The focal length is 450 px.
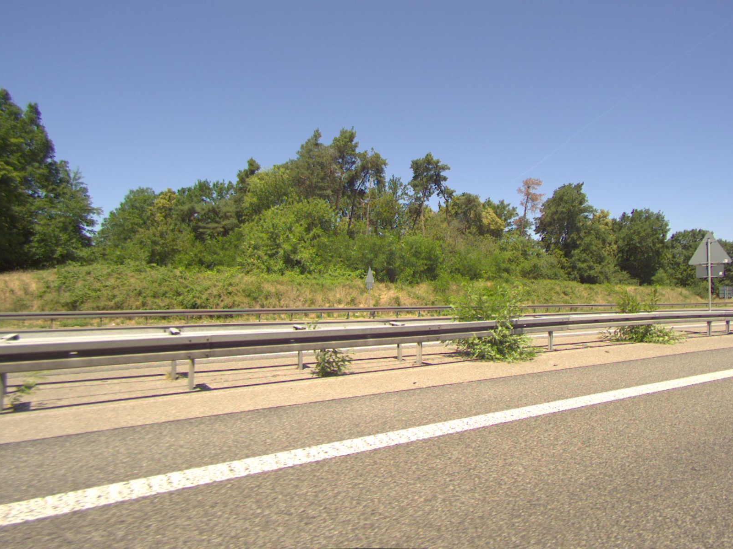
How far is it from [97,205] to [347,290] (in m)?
22.7

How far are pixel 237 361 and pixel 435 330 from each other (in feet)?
11.7

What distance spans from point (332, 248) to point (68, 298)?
2268 cm

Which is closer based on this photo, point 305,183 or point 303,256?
point 303,256

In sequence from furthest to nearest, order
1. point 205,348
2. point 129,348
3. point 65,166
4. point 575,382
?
point 65,166
point 575,382
point 205,348
point 129,348

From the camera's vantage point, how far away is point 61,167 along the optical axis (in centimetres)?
4105

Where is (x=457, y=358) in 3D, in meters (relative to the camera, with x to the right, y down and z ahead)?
(1.69, 1.51, 8.34)

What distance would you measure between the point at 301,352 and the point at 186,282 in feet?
67.8

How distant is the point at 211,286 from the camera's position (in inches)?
1096

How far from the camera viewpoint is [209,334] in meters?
5.91

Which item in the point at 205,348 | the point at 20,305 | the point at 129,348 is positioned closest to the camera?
the point at 129,348

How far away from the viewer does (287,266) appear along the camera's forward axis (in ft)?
114

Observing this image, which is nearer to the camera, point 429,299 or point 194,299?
point 194,299

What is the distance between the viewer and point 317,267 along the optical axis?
36.6 metres

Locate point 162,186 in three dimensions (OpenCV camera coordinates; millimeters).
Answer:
(-32964, -13668, 73781)

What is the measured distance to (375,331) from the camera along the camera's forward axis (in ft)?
24.1

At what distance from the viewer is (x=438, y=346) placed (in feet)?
33.5

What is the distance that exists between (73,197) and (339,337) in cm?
3858

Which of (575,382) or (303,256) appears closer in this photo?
(575,382)

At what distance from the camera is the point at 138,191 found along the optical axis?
75535mm

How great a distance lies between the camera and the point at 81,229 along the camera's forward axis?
39182 mm

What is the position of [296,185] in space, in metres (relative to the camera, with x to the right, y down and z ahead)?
(-7.56, -9.20, 49.07)

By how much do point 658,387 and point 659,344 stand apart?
4.74m
